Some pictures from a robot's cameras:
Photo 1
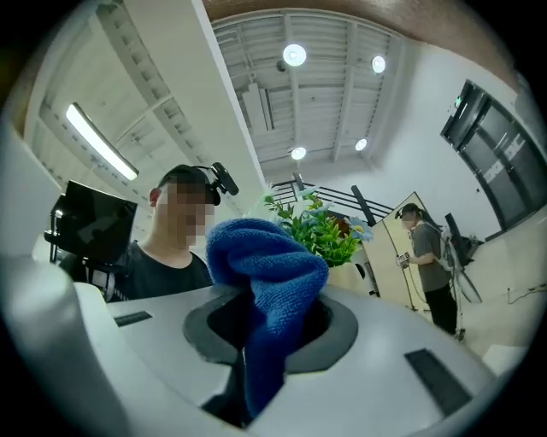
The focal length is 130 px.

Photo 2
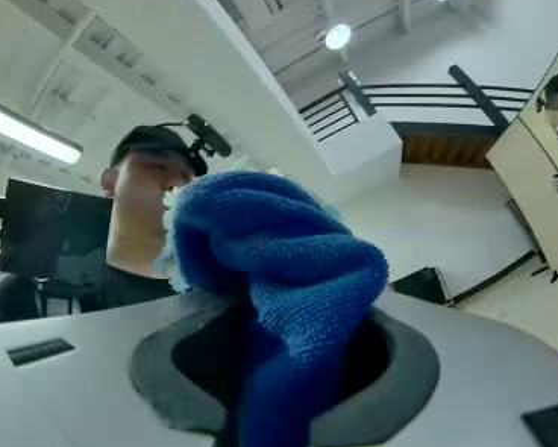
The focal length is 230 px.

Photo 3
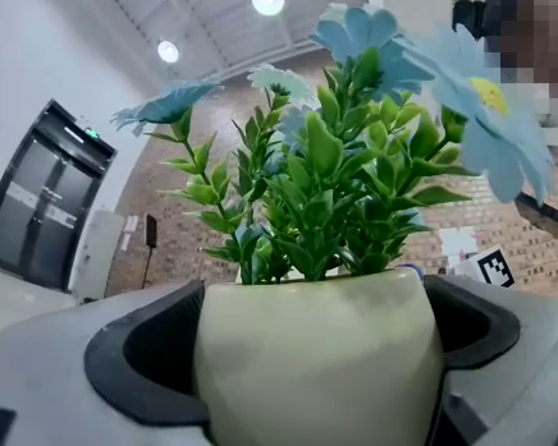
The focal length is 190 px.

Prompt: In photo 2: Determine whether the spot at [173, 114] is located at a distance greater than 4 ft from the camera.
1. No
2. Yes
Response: 2

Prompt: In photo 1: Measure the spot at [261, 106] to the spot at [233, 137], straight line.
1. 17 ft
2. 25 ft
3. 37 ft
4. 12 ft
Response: 4

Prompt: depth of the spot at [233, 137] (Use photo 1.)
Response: 4 ft

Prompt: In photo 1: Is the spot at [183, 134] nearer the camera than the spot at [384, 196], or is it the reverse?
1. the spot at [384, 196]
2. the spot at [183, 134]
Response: 2

